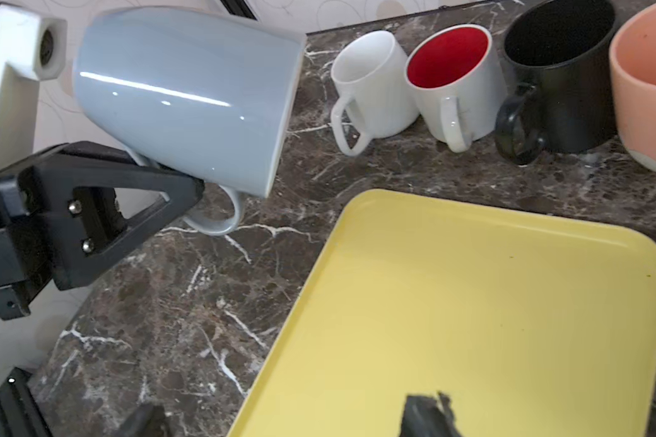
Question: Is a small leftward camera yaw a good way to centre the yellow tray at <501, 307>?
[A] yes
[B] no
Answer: [B] no

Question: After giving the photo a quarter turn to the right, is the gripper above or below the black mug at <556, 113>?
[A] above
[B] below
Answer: [A] above

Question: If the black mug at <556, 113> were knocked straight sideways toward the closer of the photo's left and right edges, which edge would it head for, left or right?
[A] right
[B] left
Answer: [A] right

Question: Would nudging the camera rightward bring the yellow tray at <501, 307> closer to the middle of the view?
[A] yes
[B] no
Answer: [A] yes

